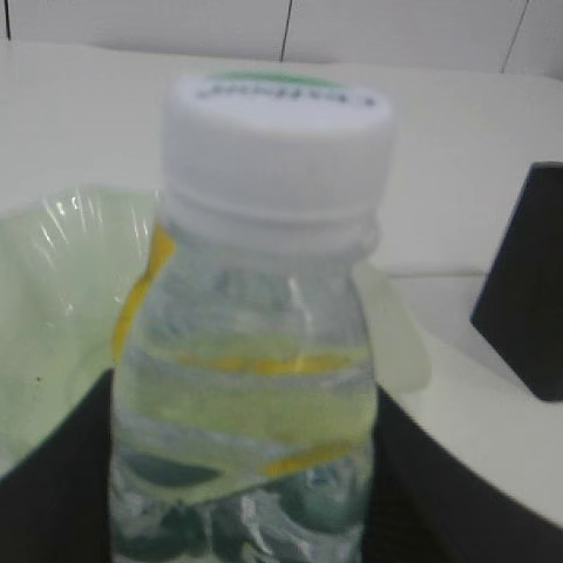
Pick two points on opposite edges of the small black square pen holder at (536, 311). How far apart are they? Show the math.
True size ≈ 12.1 cm
Edges: (536, 164), (536, 394)
Apparent size = 394 - 164 = 230 px
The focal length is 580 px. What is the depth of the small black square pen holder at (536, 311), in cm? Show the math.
Depth = focal length · true size / apparent size = 580 · 12.1 / 230 = 30.5 cm
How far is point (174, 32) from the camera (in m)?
0.848
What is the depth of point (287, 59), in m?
0.899
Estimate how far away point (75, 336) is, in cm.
30.0
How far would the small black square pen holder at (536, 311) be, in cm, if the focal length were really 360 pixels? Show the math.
Depth = focal length · true size / apparent size = 360 · 12.1 / 230 = 18.9 cm
